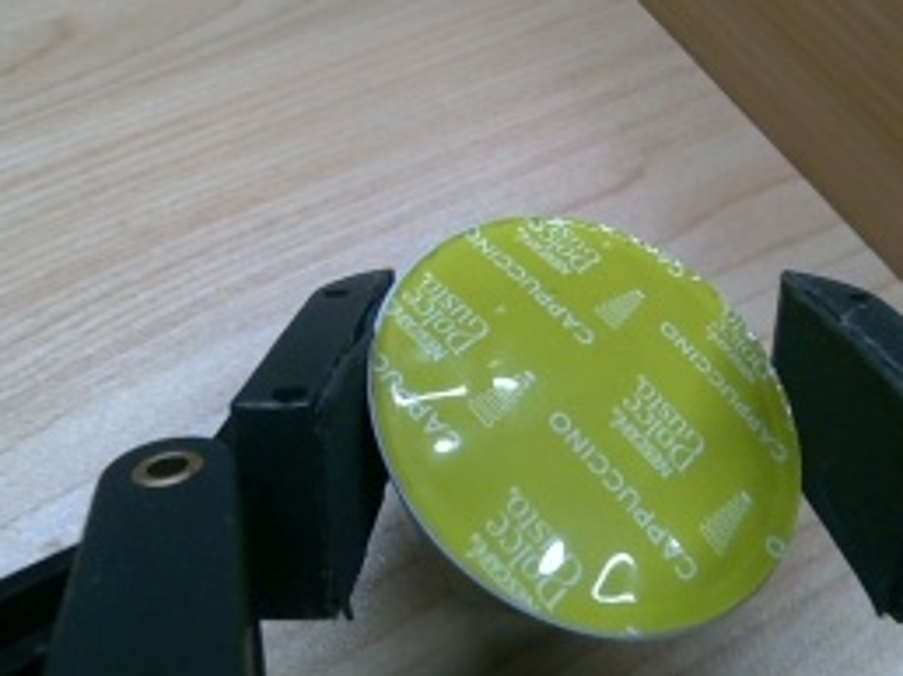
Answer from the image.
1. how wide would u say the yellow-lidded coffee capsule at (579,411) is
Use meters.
0.045 m
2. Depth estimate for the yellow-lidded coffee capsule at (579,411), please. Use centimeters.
7.4 cm
